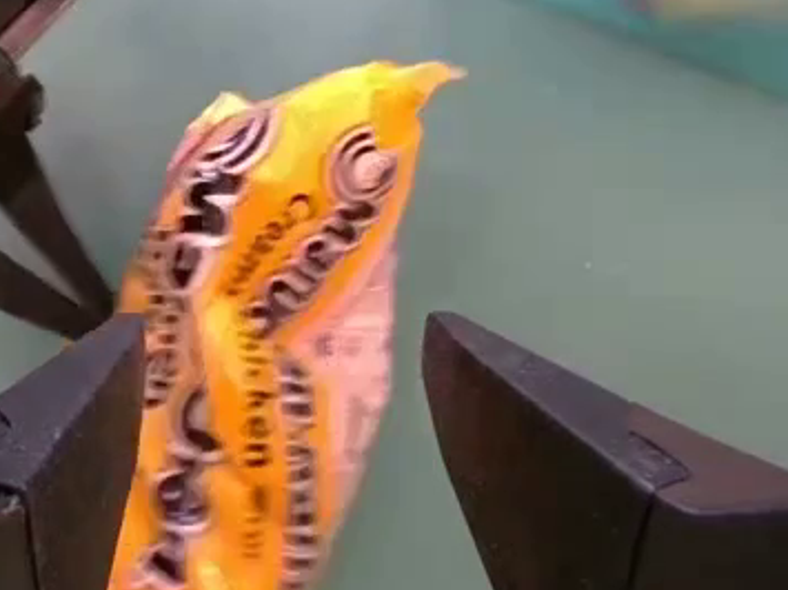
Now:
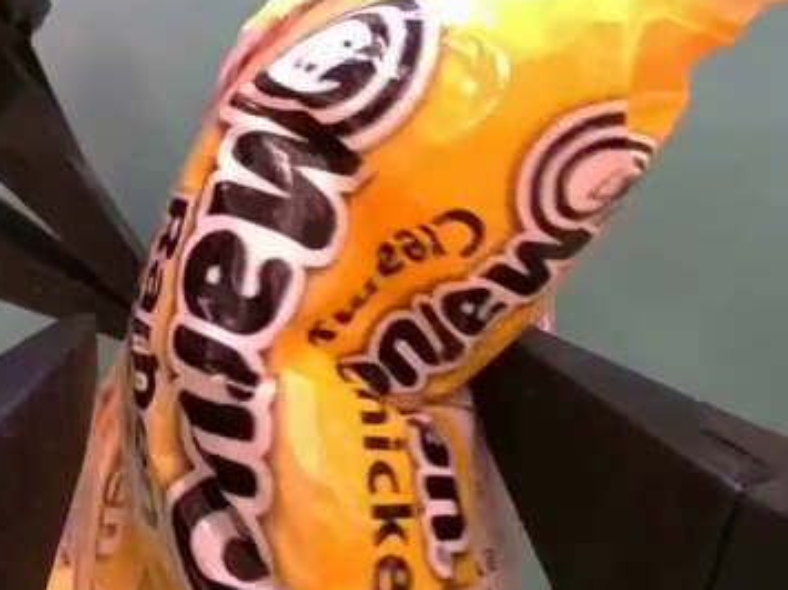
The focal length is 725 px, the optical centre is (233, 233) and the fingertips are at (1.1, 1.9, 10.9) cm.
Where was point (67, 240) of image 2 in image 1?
[59, 271]
